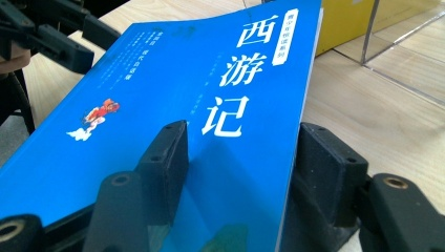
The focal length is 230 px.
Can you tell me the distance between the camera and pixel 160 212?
0.239ft

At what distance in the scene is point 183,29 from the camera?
198mm

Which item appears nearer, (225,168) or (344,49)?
(225,168)

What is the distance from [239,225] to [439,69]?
21.7cm

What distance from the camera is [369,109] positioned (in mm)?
179

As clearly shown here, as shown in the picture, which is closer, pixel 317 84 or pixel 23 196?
pixel 23 196

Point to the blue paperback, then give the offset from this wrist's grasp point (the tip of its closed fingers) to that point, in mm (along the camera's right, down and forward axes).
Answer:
[173,94], offset (-40, -26, 36)

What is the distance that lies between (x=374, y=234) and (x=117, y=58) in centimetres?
20.9

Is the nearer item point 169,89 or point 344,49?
point 169,89

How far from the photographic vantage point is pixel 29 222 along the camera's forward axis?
5.3cm

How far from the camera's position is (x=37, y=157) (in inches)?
5.52

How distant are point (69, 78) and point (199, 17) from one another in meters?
0.206

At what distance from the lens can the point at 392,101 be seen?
0.178 meters

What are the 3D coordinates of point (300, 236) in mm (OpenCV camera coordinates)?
(43, 61, 124)

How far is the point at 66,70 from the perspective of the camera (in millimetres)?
339

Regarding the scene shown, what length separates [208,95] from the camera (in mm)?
133

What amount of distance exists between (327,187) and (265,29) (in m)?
0.127

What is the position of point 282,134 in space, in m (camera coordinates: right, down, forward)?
(0.024, 0.003, 0.091)
